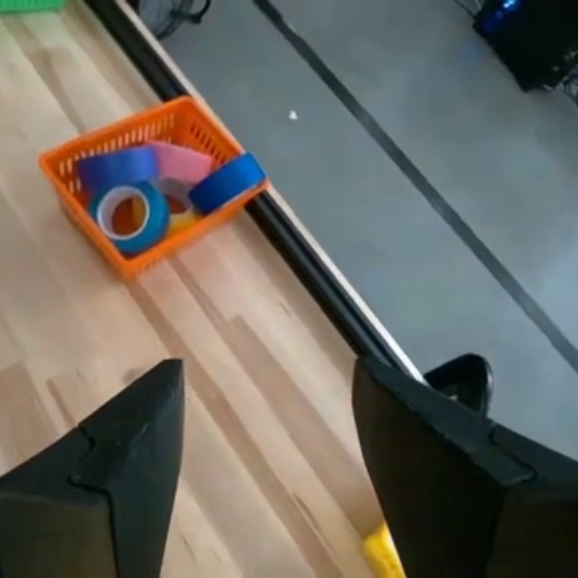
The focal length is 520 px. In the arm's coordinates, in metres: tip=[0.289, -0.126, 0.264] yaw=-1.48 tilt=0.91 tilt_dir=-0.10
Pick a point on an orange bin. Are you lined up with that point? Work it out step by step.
Orange bin: pixel (175, 122)
Going straight down, the gripper lands at: (143, 522)
Offset right in the picture ≈ -0.003 m
Offset up in the picture ≈ 0.322 m
Picture right, in the arm's axes = (cos(yaw), sin(yaw)) = (cos(-1.48), sin(-1.48)) = (0.091, -0.996)
Picture up, in the arm's axes = (-sin(yaw), cos(yaw)) = (0.996, 0.091)
Move = offset right × picture right + offset up × picture up = -0.003 × (0.091, -0.996) + 0.322 × (0.996, 0.091) = (0.320, 0.032) m
Goal = tip + move = (0.289, -0.126) + (0.320, 0.032) = (0.609, -0.094) m
Length of the move = √(0.320² + 0.032²) = 0.322 m
Lined up (within 0.02 m)? 0.322 ≥ 0.02, so no
